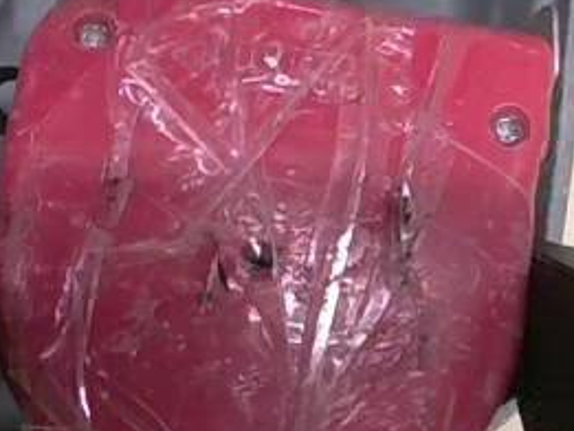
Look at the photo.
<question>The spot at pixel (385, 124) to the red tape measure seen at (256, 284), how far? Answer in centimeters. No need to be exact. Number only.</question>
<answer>2</answer>
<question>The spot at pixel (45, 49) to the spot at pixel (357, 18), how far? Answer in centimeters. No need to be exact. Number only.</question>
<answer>3</answer>
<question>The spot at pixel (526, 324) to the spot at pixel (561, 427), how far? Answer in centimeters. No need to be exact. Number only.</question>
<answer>1</answer>
